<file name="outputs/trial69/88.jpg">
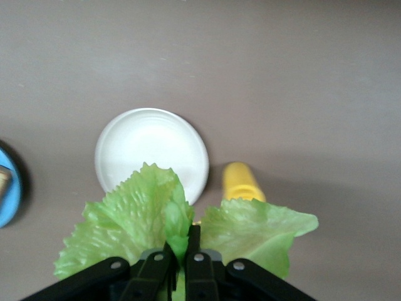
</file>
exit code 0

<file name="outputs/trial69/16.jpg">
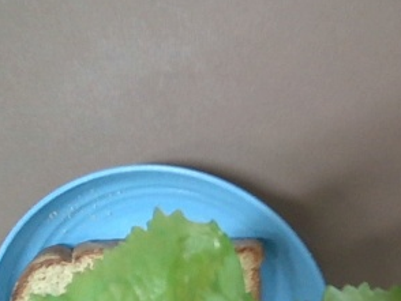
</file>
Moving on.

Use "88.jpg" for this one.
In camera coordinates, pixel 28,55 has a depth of 17.1 inches.
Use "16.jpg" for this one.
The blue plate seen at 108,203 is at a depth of 12.3 inches.
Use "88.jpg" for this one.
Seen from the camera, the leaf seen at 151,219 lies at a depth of 6.7 inches.
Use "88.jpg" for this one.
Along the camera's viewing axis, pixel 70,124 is 17.7 inches out.
